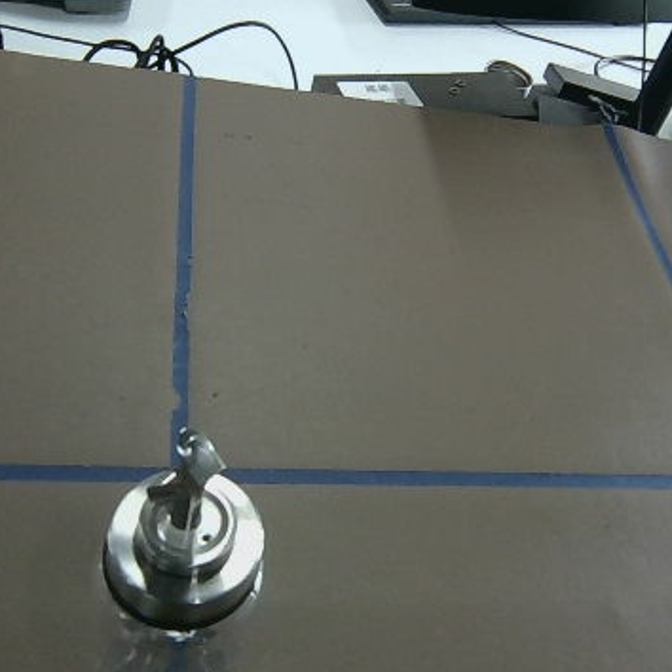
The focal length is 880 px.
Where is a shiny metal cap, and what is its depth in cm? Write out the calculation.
Position in the image: (186, 534)
Edges: (129, 612), (238, 486)
Apparent span = √((238 - 129)² + (612 - 486)²) = 167 px
Physical span ≈ 5.3 cm
Distance from the camera = focal length · physical span / apparent span = 880 · 5.3 / 167 = 27.9 cm
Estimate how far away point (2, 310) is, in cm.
54.0
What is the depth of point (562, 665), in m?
0.475
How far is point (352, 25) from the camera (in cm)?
109.4
